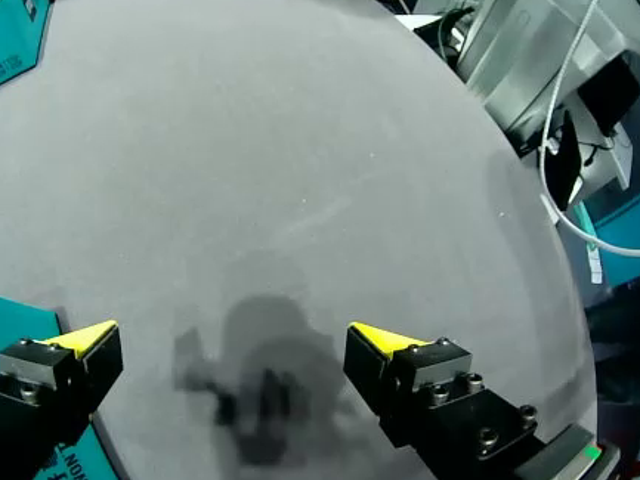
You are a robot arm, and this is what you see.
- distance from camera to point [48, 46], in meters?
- roughly 0.281 meters
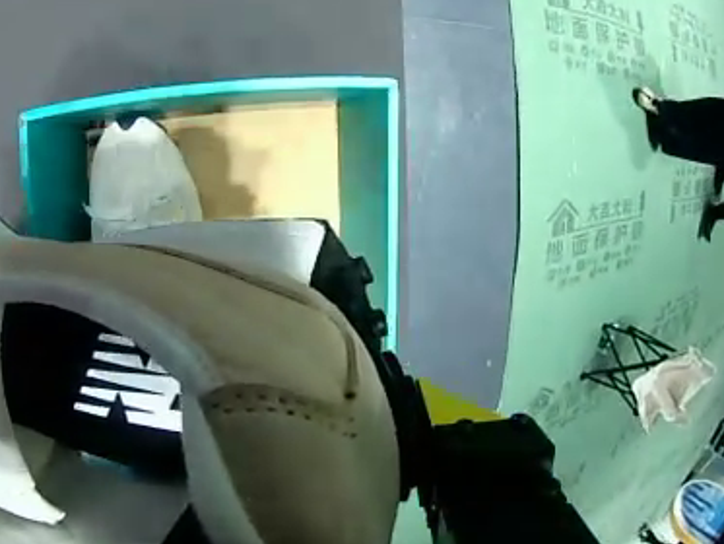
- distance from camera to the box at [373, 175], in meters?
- roughly 0.347 meters
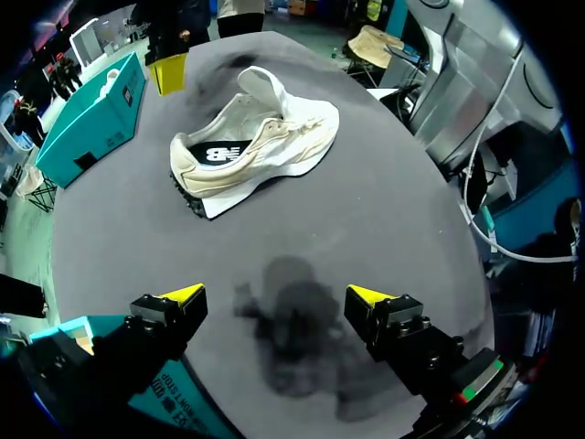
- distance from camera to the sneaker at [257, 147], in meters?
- roughly 0.204 meters
